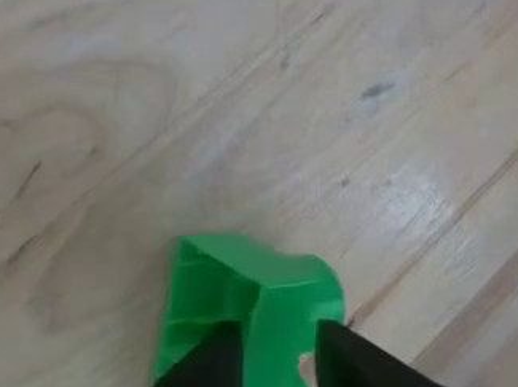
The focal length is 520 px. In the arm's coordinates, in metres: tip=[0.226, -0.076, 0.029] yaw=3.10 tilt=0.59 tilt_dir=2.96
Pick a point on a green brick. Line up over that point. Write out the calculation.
Green brick: at (247, 314)
Going straight down, the gripper lands at: (274, 337)
Gap right in the picture ≈ -0.007 m
Gap up in the picture ≈ 0.008 m
Picture right, in the arm's axes = (cos(yaw), sin(yaw)) = (cos(3.10), sin(3.10)) = (-0.999, 0.042)
Picture up, in the arm's axes = (-sin(yaw), cos(yaw)) = (-0.042, -0.999)
Move = gap right × picture right + gap up × picture up = -0.007 × (-0.999, 0.042) + 0.008 × (-0.042, -0.999) = (0.007, -0.008) m
Target = tip + move = (0.226, -0.076) + (0.007, -0.008) = (0.233, -0.084) m
Length of the move = √(0.007² + (-0.008)²) = 0.011 m
Lined up before moving (within 0.02 m)? 0.011 < 0.02, so yes
